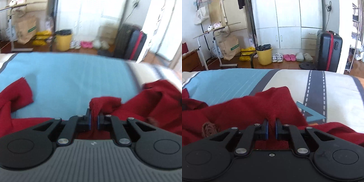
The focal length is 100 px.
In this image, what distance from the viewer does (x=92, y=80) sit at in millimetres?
298

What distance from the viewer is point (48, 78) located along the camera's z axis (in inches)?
10.98

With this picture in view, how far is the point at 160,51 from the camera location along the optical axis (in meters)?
2.14

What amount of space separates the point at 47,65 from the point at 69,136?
0.31 m

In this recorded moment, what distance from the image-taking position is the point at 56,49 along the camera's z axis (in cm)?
128.4

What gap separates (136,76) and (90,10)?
1483 mm

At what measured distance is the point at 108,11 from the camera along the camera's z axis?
1292 mm

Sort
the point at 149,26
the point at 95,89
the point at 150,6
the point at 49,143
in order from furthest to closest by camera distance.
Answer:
1. the point at 149,26
2. the point at 150,6
3. the point at 95,89
4. the point at 49,143

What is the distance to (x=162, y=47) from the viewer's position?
2061mm

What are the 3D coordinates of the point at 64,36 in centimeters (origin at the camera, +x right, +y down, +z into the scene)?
(-33.2, -68.0, 113.3)

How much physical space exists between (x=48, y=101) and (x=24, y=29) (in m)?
1.28

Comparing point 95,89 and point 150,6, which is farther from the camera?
point 150,6

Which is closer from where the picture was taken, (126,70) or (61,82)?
(61,82)

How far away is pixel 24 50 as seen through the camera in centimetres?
113.9

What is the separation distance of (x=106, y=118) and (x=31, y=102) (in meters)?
0.19

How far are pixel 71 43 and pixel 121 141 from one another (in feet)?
4.91

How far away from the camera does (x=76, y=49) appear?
141.6 centimetres

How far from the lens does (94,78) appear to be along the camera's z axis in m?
0.30

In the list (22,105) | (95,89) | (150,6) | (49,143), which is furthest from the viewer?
(150,6)

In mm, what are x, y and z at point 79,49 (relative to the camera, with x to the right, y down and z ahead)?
(-172, -608, 1432)

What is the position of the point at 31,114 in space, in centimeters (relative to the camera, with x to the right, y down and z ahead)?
(-13.0, 5.1, 19.6)

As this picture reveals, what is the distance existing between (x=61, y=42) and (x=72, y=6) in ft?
2.06

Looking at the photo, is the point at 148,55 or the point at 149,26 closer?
the point at 149,26
